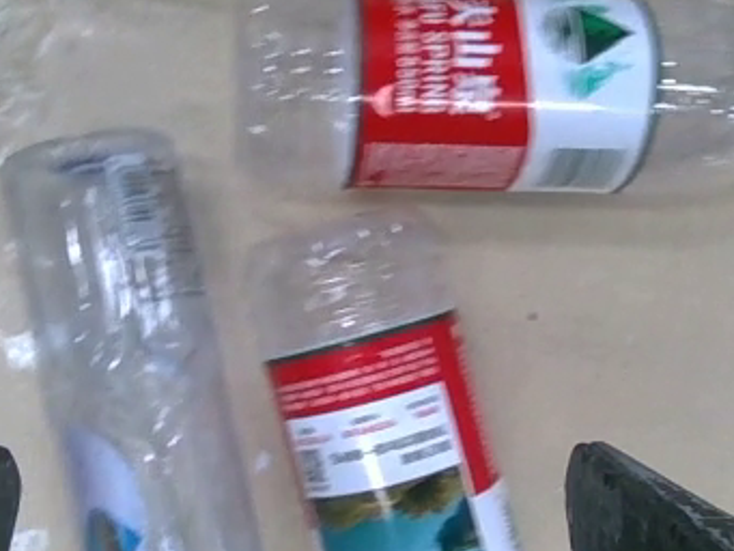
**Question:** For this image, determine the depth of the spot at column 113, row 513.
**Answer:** It's 0.270 m away.

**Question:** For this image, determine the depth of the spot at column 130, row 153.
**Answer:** It's 0.271 m away.

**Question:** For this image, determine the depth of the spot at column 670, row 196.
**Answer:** It's 0.326 m away.

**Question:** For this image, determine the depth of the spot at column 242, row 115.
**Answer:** It's 0.274 m away.

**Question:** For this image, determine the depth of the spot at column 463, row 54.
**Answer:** It's 0.273 m away.

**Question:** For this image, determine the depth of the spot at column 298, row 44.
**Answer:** It's 0.269 m away.

